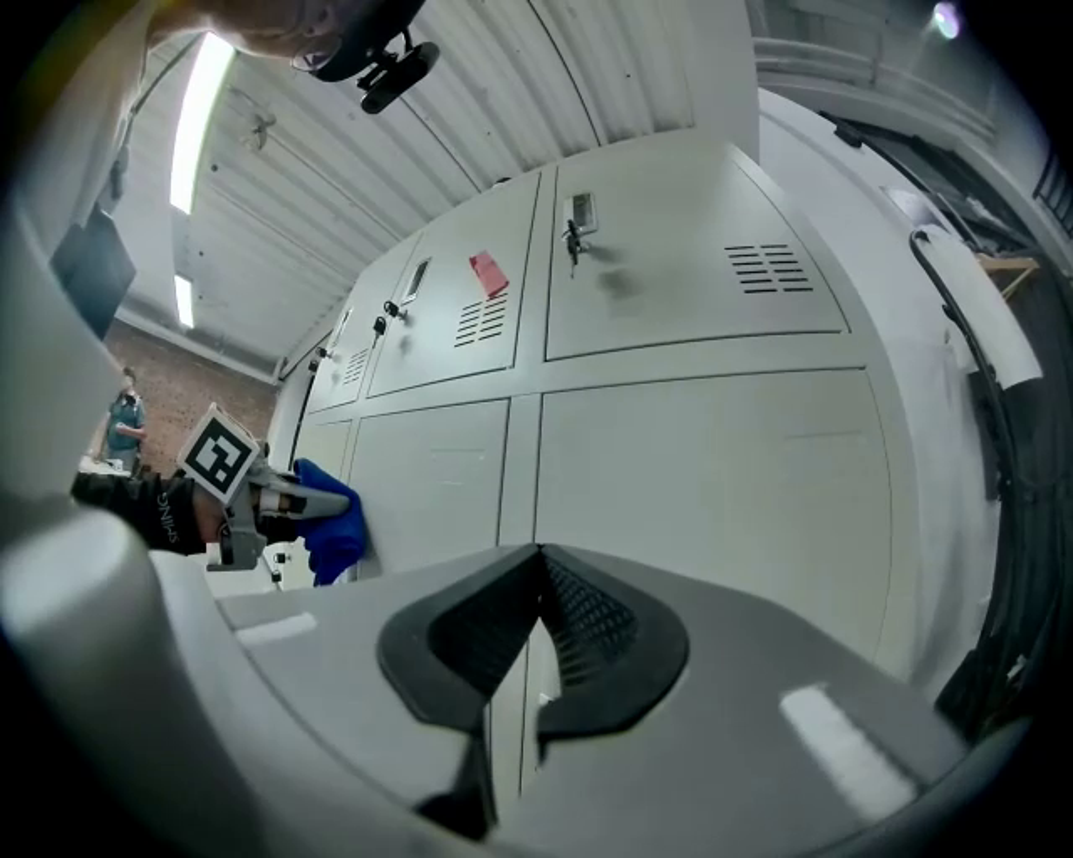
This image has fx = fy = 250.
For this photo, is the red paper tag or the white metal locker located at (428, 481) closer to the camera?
the white metal locker
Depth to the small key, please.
about 8.2in
